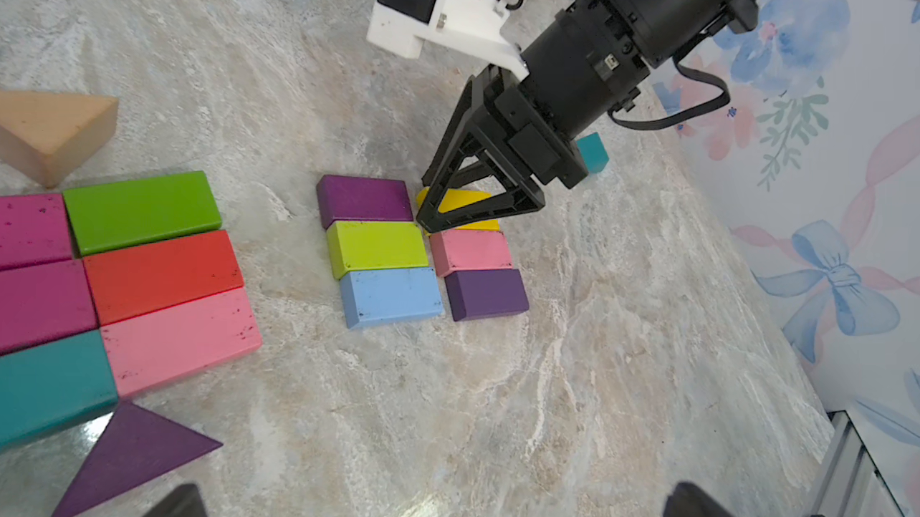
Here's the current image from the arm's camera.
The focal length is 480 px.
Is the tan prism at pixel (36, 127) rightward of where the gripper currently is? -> No
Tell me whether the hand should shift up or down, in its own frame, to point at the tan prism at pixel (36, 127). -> Up
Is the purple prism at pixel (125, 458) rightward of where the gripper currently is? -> No
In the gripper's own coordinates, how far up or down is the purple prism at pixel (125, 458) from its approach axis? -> 60 mm down
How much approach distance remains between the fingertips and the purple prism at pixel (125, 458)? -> 58 mm
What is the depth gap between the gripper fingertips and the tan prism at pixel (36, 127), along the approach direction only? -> 134 mm
